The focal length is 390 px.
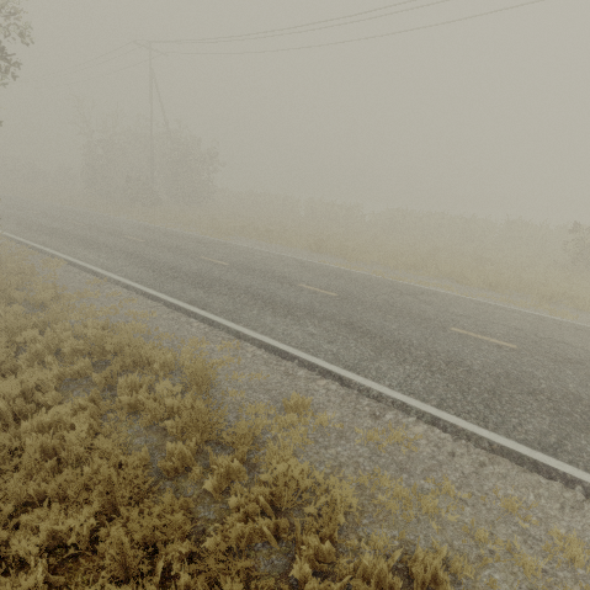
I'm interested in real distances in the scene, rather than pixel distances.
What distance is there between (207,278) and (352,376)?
23.5 ft

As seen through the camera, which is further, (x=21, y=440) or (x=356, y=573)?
(x=21, y=440)

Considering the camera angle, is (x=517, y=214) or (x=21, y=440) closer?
(x=21, y=440)

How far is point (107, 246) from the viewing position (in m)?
16.9

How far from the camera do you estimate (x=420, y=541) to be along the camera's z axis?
407 cm

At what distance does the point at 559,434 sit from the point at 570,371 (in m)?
2.47

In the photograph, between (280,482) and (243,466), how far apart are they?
2.94 feet

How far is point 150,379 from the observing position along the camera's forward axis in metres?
7.02

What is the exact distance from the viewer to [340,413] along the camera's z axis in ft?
20.9

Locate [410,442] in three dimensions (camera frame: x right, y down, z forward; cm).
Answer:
(168, 214, 550)

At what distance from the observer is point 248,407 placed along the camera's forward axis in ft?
20.4

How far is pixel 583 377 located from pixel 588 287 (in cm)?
862

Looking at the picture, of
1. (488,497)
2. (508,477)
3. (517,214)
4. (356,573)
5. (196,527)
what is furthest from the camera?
(517,214)

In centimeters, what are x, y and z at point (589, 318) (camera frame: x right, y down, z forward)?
(899, 74, 1177)

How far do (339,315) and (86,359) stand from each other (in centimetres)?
575

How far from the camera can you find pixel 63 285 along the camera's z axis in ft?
39.5

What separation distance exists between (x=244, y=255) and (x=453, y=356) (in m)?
10.6

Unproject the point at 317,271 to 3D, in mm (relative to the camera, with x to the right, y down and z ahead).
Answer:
(833, -822, 14678)

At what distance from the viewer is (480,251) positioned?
20508mm

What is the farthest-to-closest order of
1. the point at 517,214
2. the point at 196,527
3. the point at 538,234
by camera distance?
the point at 517,214
the point at 538,234
the point at 196,527

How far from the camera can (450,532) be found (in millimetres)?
4193

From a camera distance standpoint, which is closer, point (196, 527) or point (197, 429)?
point (196, 527)

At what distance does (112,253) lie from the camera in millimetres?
15926
